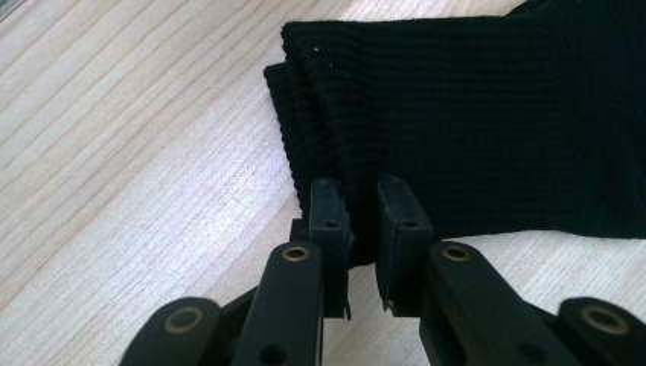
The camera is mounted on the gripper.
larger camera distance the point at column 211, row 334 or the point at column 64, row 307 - the point at column 64, row 307
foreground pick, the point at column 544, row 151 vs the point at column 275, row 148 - the point at column 544, row 151
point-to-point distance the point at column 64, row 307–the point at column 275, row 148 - 4 inches
